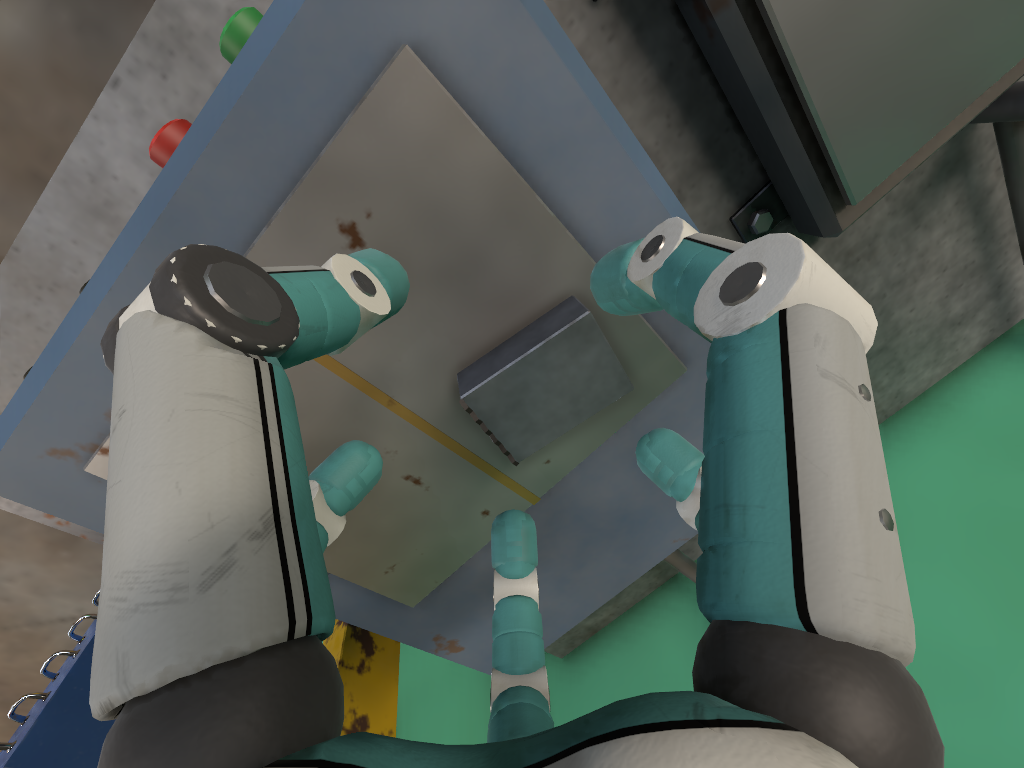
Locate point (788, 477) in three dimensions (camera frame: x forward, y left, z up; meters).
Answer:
(0.044, -0.029, -0.010)

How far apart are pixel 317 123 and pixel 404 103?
3.4 cm

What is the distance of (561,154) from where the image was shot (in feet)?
0.594

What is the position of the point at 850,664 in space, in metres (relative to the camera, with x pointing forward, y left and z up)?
(0.035, -0.028, -0.023)

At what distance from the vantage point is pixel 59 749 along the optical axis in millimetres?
883

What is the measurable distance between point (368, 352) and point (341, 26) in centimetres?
12.2

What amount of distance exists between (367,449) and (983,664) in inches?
19.02

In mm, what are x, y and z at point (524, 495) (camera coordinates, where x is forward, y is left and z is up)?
(262, -8, -68)

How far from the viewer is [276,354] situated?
0.061m

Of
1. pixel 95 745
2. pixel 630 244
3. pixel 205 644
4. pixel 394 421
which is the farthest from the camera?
pixel 95 745

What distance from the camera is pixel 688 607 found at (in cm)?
49.6

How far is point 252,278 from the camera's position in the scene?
0.062 meters

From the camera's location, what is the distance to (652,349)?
0.229m

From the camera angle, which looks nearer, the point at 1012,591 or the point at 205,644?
the point at 205,644

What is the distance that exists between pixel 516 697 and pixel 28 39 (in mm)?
1354

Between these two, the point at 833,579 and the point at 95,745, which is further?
the point at 95,745

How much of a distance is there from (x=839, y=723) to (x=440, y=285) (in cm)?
18.4

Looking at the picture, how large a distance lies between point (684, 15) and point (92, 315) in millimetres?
342

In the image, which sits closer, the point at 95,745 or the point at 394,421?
the point at 394,421

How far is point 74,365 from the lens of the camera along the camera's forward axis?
0.186 meters

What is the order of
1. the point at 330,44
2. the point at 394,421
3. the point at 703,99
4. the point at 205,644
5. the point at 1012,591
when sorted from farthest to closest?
1. the point at 1012,591
2. the point at 703,99
3. the point at 394,421
4. the point at 330,44
5. the point at 205,644

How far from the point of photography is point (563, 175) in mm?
185

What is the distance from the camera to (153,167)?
0.807 feet
